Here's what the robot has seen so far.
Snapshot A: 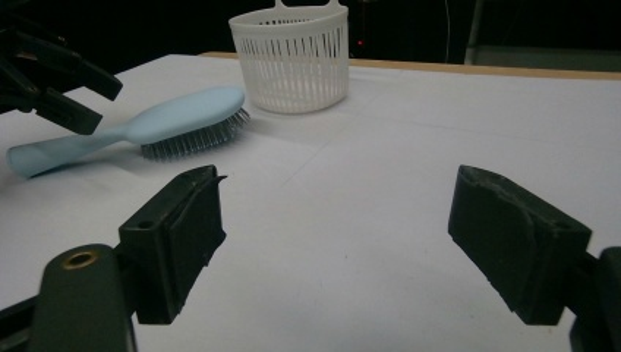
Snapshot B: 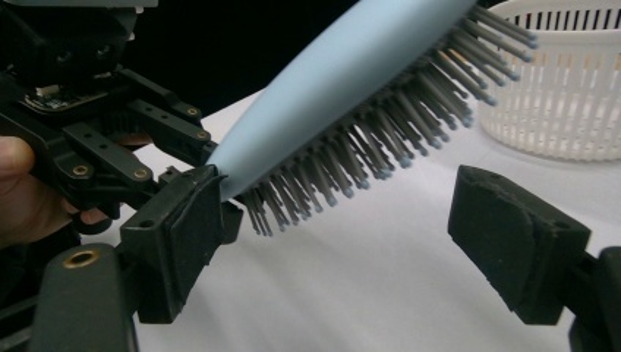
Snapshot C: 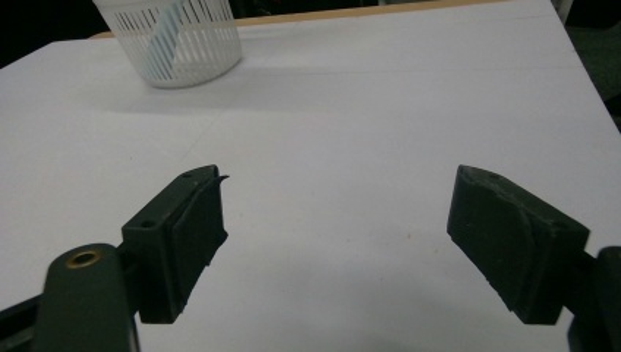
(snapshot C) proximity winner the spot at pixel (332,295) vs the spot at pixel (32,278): the spot at pixel (332,295)
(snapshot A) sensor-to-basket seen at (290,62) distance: 12.3 inches
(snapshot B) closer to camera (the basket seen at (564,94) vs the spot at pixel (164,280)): the spot at pixel (164,280)
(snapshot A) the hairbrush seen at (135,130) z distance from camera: 11.1 inches
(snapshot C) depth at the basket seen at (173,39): 11.8 inches
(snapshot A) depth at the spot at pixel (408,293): 6.3 inches
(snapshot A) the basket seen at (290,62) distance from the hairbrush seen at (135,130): 6.2 inches
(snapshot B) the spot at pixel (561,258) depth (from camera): 2.6 inches
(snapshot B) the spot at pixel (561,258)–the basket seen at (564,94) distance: 7.6 inches
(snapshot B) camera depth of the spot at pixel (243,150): 4.1 inches
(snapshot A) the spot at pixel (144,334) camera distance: 6.2 inches
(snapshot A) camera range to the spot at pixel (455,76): 15.4 inches
